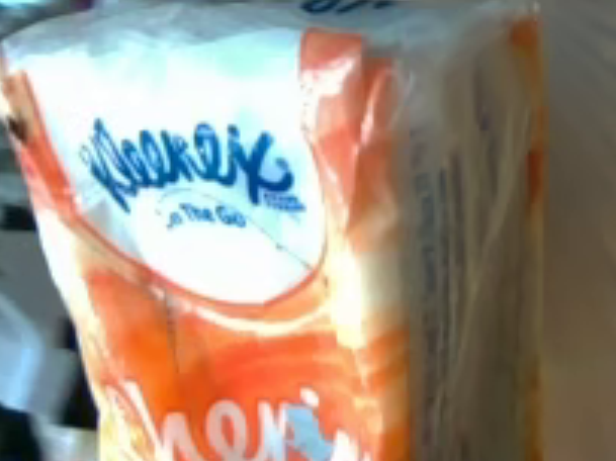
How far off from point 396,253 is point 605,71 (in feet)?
0.996

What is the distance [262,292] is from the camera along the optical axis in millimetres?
94

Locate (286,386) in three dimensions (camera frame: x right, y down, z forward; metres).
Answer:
(-0.002, 0.015, 0.097)

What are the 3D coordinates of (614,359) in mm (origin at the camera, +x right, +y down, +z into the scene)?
(104, 43, 327)

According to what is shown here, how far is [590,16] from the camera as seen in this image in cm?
37.9

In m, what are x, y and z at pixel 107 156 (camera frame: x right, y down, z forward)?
(-0.019, -0.007, 0.095)

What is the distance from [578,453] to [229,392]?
26.7cm

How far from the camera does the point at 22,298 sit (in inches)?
16.63

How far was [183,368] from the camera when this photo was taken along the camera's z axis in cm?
10.3

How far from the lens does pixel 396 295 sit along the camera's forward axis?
0.082 m

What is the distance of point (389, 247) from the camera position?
8.1 cm

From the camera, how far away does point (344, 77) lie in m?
0.079

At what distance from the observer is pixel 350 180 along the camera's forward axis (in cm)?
8.0

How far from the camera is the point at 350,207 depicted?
3.17 inches
